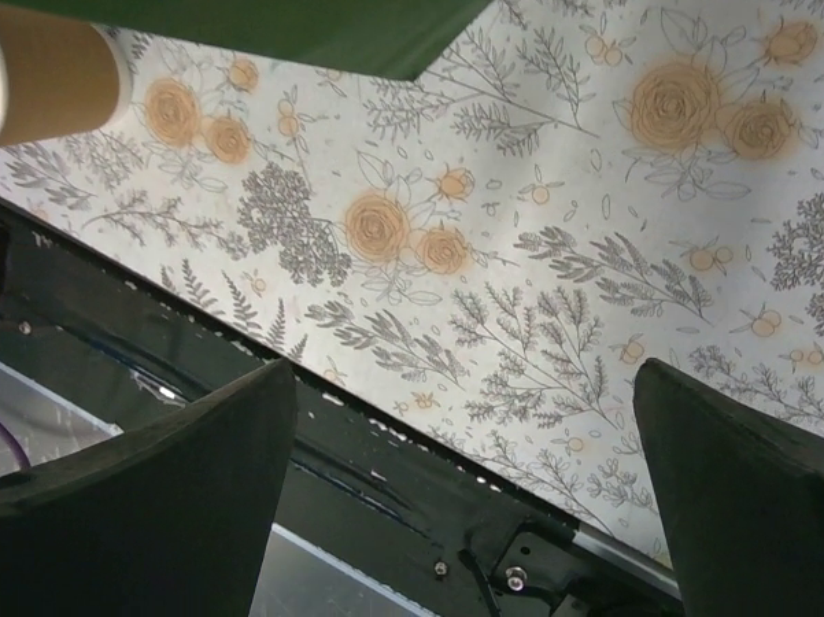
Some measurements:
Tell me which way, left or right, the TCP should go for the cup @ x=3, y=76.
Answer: left
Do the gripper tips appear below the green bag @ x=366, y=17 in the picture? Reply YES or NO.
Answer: YES.
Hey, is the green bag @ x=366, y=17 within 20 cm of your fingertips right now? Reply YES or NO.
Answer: YES.
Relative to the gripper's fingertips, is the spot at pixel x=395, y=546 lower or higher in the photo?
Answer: Lower.
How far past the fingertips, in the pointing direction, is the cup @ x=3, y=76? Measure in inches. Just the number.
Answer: 6.8
